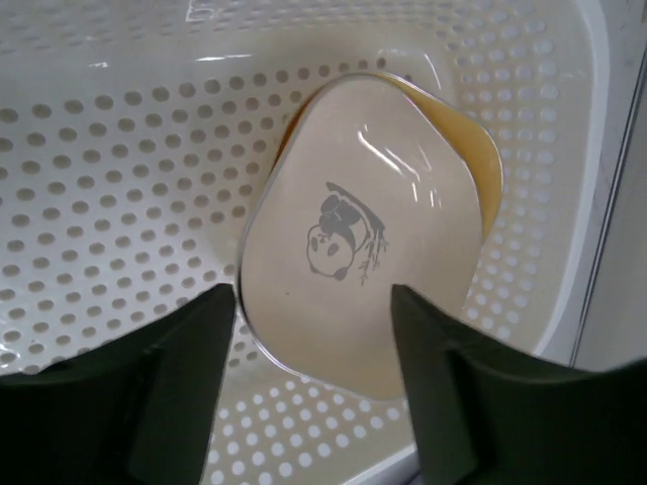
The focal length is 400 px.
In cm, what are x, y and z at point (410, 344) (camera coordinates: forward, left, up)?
(11.9, -2.5, -2.9)

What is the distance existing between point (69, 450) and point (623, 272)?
49.1 centimetres

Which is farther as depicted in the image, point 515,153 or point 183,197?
point 515,153

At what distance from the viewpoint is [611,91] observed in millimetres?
322

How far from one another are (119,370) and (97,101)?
14.4cm

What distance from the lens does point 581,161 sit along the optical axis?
20.3 cm

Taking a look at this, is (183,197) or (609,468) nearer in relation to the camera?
(609,468)

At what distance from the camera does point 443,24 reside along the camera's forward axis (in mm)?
204

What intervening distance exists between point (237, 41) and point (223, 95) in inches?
0.97

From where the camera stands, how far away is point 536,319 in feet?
0.795

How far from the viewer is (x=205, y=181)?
0.201 meters

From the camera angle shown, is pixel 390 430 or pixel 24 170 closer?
pixel 24 170

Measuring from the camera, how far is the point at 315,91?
209 millimetres

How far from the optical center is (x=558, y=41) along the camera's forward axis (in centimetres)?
18.0

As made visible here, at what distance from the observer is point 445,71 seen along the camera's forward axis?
23.3 cm

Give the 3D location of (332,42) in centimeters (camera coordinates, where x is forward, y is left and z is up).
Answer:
(20.2, -0.3, 10.5)

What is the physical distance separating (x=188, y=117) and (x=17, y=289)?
11.2cm
